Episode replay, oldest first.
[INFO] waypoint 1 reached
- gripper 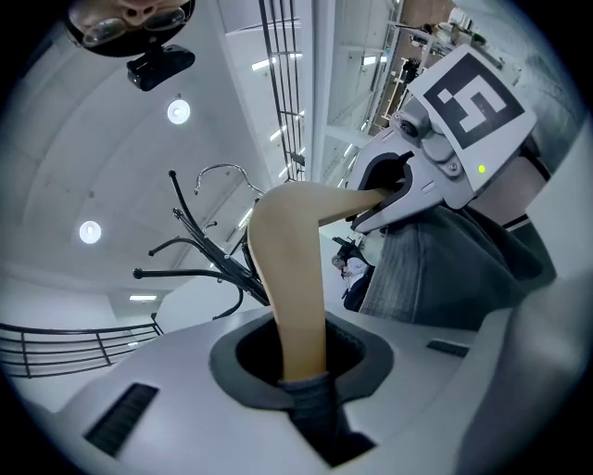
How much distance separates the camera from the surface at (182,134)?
2.55 m.
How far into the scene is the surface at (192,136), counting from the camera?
2.83 m.
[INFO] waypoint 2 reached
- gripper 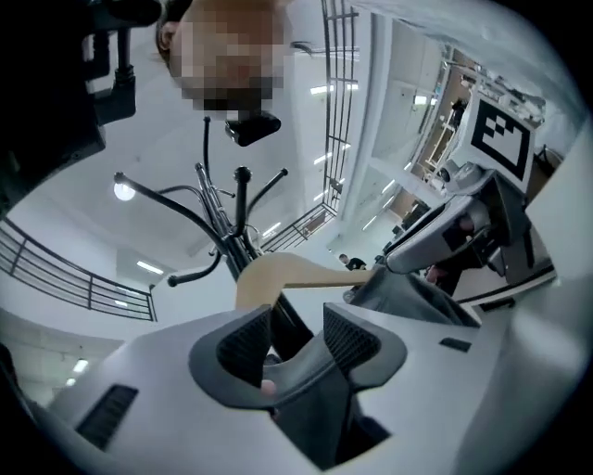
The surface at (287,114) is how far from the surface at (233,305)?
5.44 m.
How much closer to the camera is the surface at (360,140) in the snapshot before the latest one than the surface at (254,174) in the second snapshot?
2.52 m.
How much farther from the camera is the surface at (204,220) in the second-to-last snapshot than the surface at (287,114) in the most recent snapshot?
1.25 m.
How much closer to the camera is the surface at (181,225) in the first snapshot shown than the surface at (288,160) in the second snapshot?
0.99 m.
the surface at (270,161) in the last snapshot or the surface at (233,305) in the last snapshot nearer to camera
The surface at (233,305) in the last snapshot.
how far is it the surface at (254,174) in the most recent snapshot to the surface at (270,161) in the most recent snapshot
0.74 m.
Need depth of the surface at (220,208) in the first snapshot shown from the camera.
5.29 m.
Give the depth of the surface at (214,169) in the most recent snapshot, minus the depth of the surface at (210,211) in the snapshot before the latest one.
-1.37 m.
